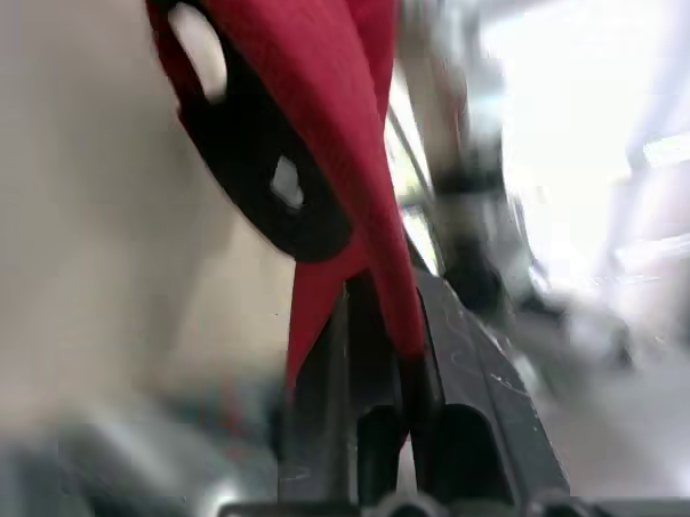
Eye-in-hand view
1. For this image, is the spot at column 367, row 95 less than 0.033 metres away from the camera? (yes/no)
No.
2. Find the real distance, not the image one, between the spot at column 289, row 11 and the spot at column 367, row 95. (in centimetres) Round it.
Estimated: 2 centimetres.
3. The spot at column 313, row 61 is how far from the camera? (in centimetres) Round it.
Roughly 6 centimetres from the viewpoint.
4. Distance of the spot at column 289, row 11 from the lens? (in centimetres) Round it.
6 centimetres.
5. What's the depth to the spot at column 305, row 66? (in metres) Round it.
About 0.06 metres from the camera.
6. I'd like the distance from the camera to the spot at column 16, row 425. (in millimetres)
About 159 millimetres from the camera.
